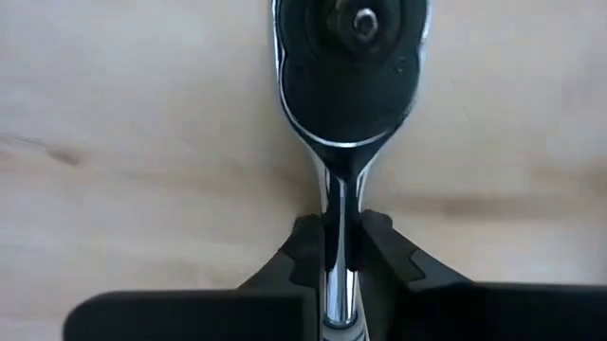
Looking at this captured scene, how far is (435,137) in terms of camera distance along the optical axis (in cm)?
8.8

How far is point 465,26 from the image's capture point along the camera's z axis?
0.074 meters

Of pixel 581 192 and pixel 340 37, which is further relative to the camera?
pixel 581 192

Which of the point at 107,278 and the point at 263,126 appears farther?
the point at 107,278

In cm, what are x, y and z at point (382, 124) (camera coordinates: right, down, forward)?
(1.9, -1.2, 8.0)

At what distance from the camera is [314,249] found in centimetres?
7.4

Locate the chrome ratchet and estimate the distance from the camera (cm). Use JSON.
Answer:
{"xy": [350, 85], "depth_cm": 7.6}

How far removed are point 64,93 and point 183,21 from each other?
0.125 feet

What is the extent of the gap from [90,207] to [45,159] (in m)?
0.018

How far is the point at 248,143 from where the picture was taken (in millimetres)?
87

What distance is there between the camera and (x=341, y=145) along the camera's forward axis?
8.2 cm

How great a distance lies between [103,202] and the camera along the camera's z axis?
9.5 centimetres

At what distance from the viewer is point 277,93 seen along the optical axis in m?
0.080

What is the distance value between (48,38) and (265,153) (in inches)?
2.34

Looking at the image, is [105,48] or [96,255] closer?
[105,48]

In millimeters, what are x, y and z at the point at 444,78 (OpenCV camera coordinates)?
(35, -25, 80)

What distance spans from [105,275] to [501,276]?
0.145 m

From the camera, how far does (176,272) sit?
0.357ft
